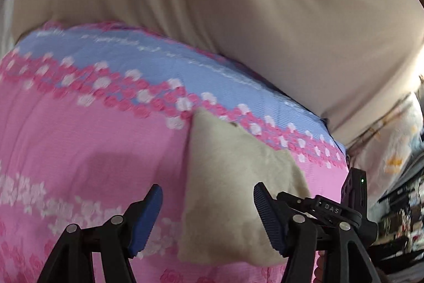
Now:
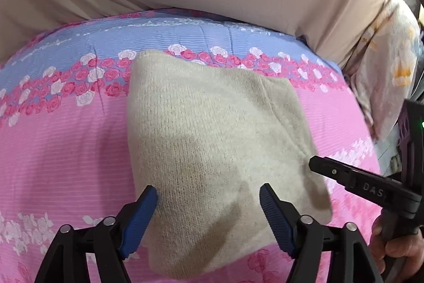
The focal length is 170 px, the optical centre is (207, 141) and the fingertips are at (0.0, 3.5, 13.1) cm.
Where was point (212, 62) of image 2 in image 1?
[264, 128]
